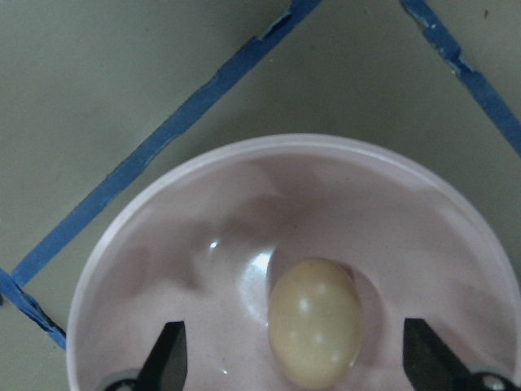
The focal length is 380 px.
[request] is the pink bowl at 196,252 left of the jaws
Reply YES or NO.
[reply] YES
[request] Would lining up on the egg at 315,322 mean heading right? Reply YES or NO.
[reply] YES
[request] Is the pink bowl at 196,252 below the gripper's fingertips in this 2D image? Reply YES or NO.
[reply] NO.
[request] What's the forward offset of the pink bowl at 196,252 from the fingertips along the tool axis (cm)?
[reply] I'd say 1.2 centimeters.
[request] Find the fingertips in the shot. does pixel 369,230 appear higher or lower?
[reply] Pixel 369,230 is higher in the shot.
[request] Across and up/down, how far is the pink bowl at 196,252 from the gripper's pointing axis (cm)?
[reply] The gripper should go 4.2 centimeters left and 3.1 centimeters up.
